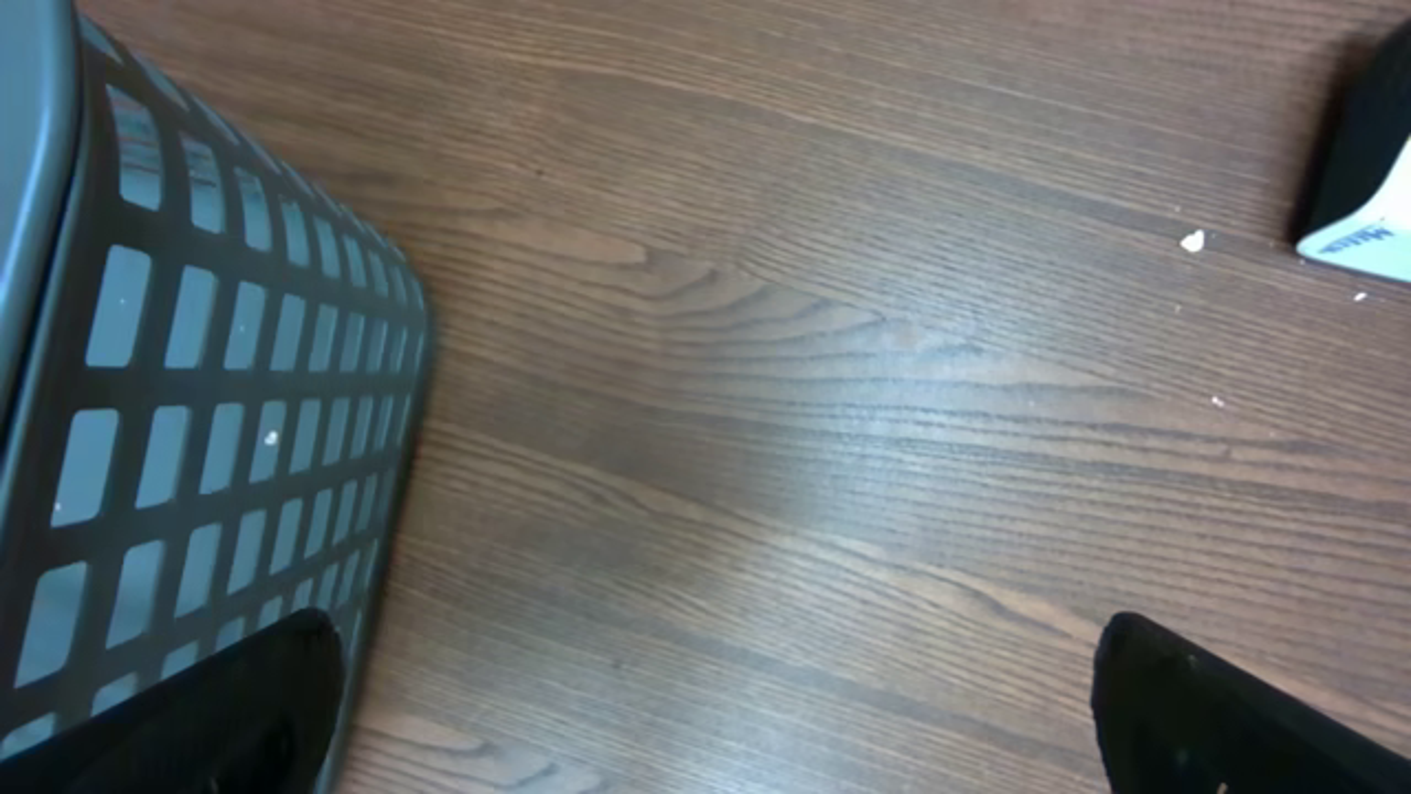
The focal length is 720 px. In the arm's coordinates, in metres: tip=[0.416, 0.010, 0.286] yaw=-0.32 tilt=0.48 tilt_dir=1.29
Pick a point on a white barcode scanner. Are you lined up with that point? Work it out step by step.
White barcode scanner: pixel (1359, 221)
Spot straight below the gripper: (718, 473)
Error right in the picture: about 0.294 m
Error up in the picture: about 0.123 m
Picture right, in the arm's axes = (cos(yaw), sin(yaw)) = (cos(-0.32), sin(-0.32)) = (0.949, -0.315)
Picture up, in the arm's axes = (-sin(yaw), cos(yaw)) = (0.315, 0.949)
Move = error right * picture right + error up * picture up = 0.294 * (0.949, -0.315) + 0.123 * (0.315, 0.949) = (0.318, 0.024) m
Goal = tip + move = (0.416, 0.010) + (0.318, 0.024) = (0.734, 0.034) m
Length of the move = sqrt(0.318^2 + 0.024^2) = 0.319 m
Lined up (within 0.02 m)? 0.319 >= 0.02, so no
